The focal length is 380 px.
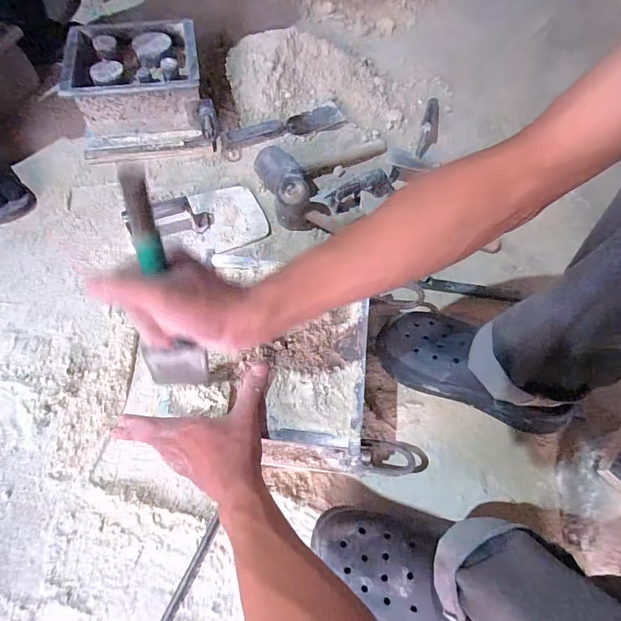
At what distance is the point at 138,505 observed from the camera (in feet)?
1.620

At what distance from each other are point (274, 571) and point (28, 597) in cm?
42.1

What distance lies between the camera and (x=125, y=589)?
0.456 meters

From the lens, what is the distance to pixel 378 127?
0.855 m

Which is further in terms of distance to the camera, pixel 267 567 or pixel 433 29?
pixel 433 29

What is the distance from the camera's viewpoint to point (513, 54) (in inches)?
41.00

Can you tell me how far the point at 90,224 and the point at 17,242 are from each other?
12.4 cm

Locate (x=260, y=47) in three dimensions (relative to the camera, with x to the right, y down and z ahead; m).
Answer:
(-0.111, -0.583, 0.850)

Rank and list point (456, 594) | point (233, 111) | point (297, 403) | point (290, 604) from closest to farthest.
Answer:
point (290, 604) < point (456, 594) < point (297, 403) < point (233, 111)

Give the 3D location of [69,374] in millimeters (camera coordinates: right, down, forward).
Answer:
(-357, 94, 567)

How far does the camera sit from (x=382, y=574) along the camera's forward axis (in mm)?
409

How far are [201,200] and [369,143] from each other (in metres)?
0.381

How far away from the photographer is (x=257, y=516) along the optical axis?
0.290 meters

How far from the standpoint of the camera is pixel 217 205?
715mm

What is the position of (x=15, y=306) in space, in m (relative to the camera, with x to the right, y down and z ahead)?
(-0.477, -0.007, 0.618)

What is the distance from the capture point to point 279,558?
9.60 inches

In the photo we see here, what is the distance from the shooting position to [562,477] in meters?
0.498

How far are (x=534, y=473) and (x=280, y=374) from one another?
1.221 feet

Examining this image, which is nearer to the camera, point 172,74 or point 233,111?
point 172,74

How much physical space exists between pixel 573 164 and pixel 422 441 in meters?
0.391

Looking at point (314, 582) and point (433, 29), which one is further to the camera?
point (433, 29)

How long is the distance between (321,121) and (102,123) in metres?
0.438

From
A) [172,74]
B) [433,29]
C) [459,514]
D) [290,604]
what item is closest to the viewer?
[290,604]
